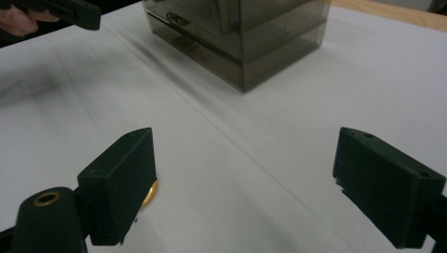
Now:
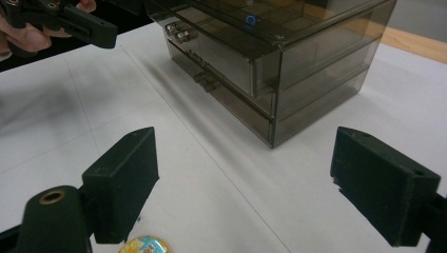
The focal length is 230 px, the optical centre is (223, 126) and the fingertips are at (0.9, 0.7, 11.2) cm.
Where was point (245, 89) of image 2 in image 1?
[212, 29]
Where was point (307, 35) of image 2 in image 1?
out of view
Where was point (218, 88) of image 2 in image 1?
[195, 48]
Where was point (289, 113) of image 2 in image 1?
[255, 56]
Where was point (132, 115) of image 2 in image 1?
[121, 90]
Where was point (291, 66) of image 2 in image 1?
[251, 12]
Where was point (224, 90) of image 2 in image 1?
[199, 48]
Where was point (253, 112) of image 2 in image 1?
[224, 61]
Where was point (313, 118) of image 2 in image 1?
[280, 67]
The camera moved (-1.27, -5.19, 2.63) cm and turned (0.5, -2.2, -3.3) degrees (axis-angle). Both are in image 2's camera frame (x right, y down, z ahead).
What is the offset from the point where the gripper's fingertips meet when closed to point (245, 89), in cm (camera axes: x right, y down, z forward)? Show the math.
Match in image 1: (212, 29)
Lens distortion: small
Corrected for the turn = (212, 29) rotated by (-0.5, 2.2, 3.3) degrees = (226, 31)
Shift in y = 31 - 89 = -58 px
Pixels from centre = 31 - 126 = -95 px
Depth = (focal length * move down - pixels from centre * move ahead) / shift = (230 * (-5.19) - (-95) * 2.63) / (-58) = (-1193.7 - (-249.85)) / (-58) = -943.85 / (-58) = 16.3 cm
Right of the camera = (x - centre x) * depth / focal length = (245 - 223) * 16.3 / 230 = 1.6 cm
Down from the camera = (y - centre y) * depth / focal length = (89 - 126) * 16.3 / 230 = -2.6 cm
From the fingertips = (right, down, depth) - fingertips = (1.6, -2.6, 16.3) - (0.9, 0.7, 11.2) = (0.7, -3.3, 5.1) cm
Would the fingertips close on that exact spot? no
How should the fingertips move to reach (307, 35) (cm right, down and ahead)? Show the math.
Match in image 1: out of view, so can't triangulate
Estimated depth ≈ 15.4 cm
Right of the camera = (x - centre x) * depth / focal length = (307 - 223) * 15.4 / 230 = 5.6 cm
Down from the camera = (y - centre y) * depth / focal length = (35 - 126) * 15.4 / 230 = -6.1 cm
From the fingertips = (right, down, depth) - fingertips = (5.6, -6.1, 15.4) - (0.9, 0.7, 11.2) = (4.7, -6.8, 4.2) cm
Would the fingertips close on that exact spot? no
